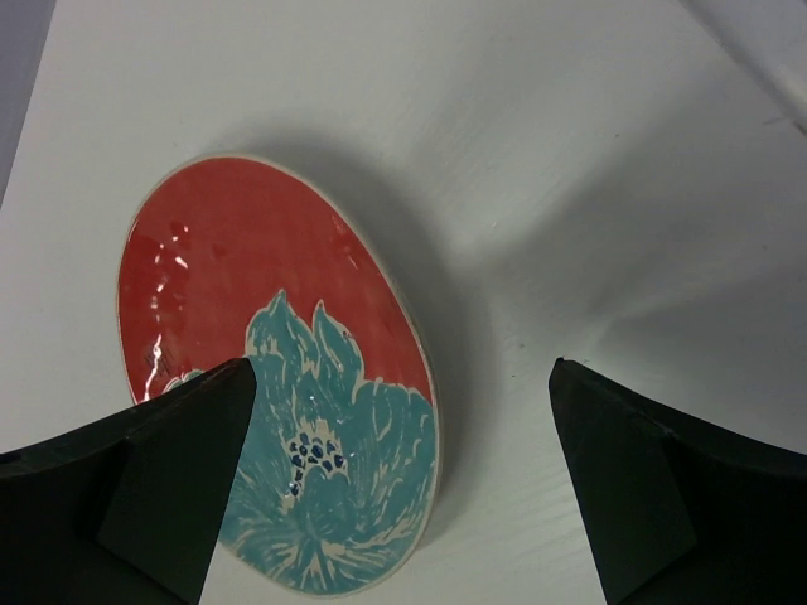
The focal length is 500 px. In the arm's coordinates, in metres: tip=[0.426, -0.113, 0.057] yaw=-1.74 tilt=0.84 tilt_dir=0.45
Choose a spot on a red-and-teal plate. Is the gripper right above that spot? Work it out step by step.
Red-and-teal plate: at (278, 378)
Where the gripper would land: (473, 331)
Offset right in the image ≈ -0.098 m
Offset up in the image ≈ -0.036 m
Image right, in the arm's axes = (cos(yaw), sin(yaw)) = (cos(-1.74), sin(-1.74)) = (-0.168, -0.986)
Image up, in the arm's axes = (-sin(yaw), cos(yaw)) = (0.986, -0.168)
Move = offset right × image right + offset up × image up = -0.098 × (-0.168, -0.986) + (-0.036) × (0.986, -0.168) = (-0.019, 0.103) m
Goal = tip + move = (0.426, -0.113) + (-0.019, 0.103) = (0.407, -0.010) m
Distance to move = √((-0.019)² + 0.103²) = 0.105 m
Lined up (within 0.02 m)? 0.105 ≥ 0.02, so no
